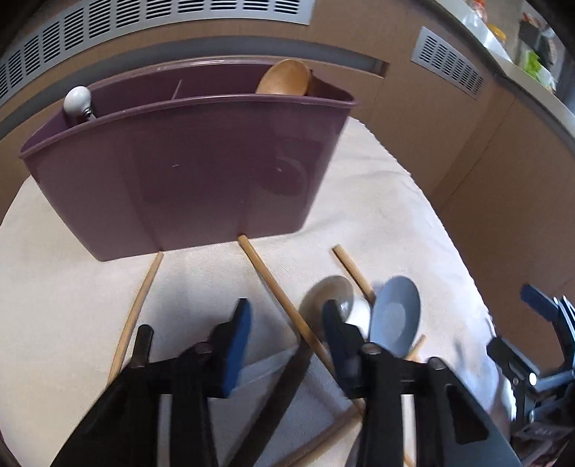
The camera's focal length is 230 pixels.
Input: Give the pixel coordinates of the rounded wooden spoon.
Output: (285,78)
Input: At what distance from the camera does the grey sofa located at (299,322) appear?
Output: I can't tell, because I don't see any grey sofa.
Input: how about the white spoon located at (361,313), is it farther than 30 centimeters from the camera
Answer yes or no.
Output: No
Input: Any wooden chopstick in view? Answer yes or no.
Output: Yes
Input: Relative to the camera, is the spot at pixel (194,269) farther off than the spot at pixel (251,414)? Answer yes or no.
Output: Yes
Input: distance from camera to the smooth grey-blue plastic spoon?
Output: 13.5 centimeters
